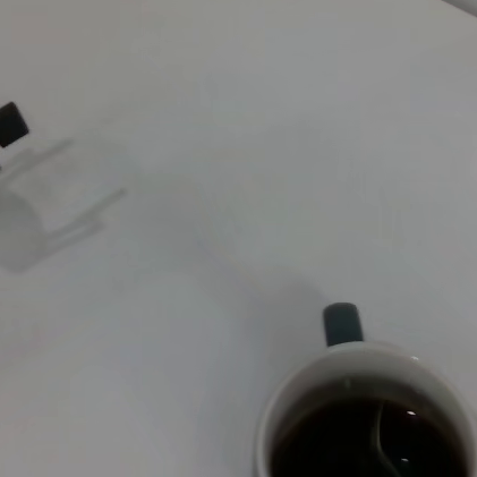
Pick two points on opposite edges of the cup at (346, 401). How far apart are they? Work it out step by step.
True size: about 8.0 cm
Edges: (270, 401), (460, 401)
Size in the image = 460 - 270 = 190 px
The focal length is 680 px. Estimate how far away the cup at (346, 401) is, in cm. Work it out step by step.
Depth = focal length * true size / size in the image = 680 * 8.0 / 190 = 28.6 cm
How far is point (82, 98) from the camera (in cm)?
50.6
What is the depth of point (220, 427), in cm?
33.7
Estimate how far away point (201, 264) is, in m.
0.400
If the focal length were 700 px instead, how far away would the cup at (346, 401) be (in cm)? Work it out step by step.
Depth = focal length * true size / size in the image = 700 * 8.0 / 190 = 29.5 cm
